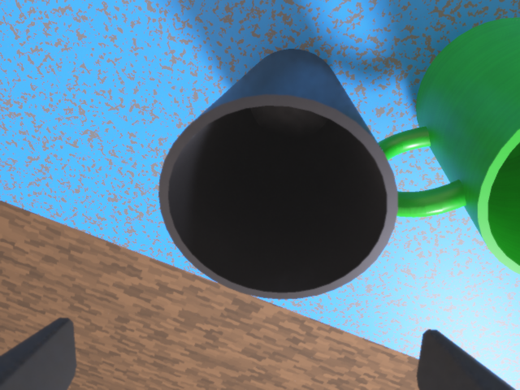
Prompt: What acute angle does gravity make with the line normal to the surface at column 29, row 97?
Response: 0 deg

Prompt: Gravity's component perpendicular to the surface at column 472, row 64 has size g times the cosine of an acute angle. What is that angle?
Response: 90 deg

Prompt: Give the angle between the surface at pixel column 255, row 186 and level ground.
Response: 84 deg

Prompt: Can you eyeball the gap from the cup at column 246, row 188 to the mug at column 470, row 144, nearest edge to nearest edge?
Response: 0.6 centimeters

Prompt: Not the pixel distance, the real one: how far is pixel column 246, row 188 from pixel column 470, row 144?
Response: 9.0 centimeters

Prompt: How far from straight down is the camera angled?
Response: 31 deg

